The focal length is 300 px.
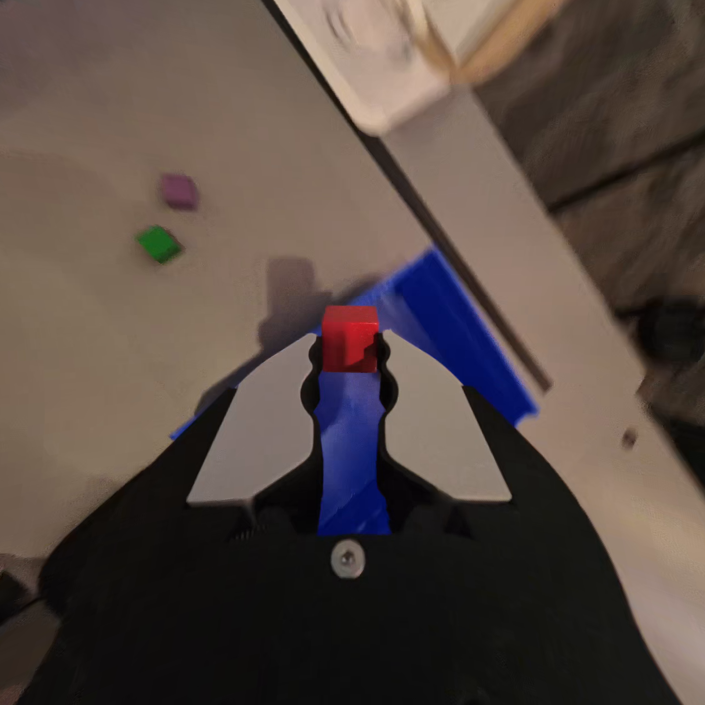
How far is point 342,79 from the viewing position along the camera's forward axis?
35.2cm

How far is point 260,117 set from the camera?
13.13 inches

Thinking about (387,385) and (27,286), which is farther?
(27,286)

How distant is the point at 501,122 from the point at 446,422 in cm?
165.0

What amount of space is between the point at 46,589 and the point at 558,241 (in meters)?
0.730

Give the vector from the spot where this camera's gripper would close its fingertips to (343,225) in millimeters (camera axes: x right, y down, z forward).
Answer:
(-10, -148, 215)

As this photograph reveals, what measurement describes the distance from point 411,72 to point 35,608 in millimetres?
837

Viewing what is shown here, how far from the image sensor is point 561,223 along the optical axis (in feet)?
4.383

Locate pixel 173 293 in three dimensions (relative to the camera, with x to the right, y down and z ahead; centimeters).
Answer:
(-19.1, -6.3, 31.5)

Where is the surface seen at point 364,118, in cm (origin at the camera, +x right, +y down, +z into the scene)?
(1.5, -28.6, 36.0)

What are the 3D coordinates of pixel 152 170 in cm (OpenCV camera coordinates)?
(-20.8, -18.9, 30.7)

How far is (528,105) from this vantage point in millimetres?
1286

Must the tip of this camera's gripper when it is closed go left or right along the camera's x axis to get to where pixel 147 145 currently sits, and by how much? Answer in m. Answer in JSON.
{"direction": "left", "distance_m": 0.211}

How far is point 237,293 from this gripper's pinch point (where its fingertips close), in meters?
0.233

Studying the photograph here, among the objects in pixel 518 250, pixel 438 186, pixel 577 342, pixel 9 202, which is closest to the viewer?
pixel 9 202

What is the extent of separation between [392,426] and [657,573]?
32.63 inches

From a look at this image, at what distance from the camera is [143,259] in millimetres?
307

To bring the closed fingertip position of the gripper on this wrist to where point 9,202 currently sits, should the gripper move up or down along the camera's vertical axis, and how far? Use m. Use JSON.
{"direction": "up", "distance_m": 0.134}

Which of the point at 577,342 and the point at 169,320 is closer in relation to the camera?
the point at 169,320

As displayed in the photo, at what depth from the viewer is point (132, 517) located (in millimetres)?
60

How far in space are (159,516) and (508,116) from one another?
1.736m

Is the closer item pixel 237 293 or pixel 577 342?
pixel 237 293

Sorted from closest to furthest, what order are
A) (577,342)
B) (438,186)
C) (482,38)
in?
1. (482,38)
2. (438,186)
3. (577,342)

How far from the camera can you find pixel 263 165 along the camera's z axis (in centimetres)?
33.5

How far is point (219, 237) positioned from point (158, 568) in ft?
1.108

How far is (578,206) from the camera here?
135.9 cm

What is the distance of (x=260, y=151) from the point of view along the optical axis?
33.4 cm
